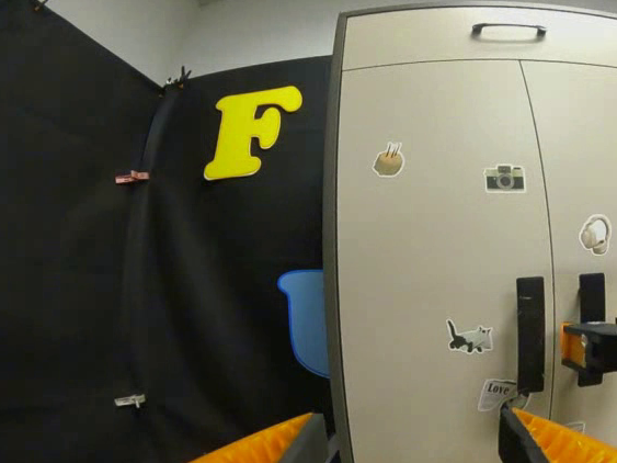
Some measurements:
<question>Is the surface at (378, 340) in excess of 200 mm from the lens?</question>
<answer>yes</answer>
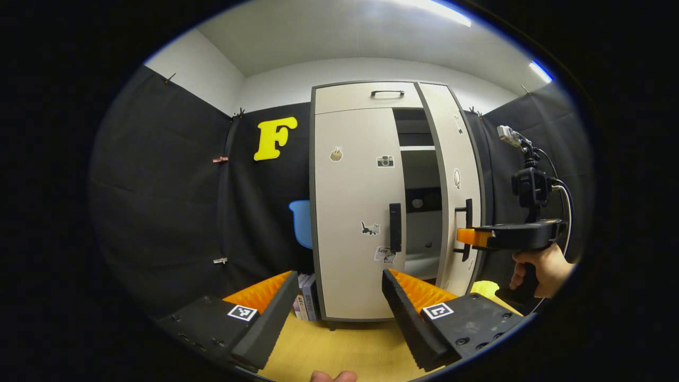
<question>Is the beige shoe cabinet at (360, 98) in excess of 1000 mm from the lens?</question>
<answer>no</answer>
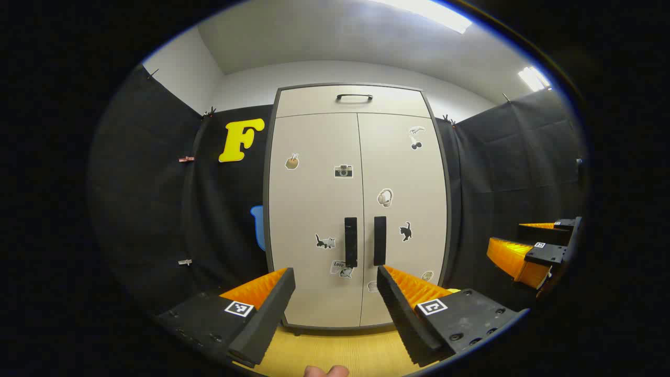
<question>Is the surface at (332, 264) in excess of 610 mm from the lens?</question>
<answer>no</answer>
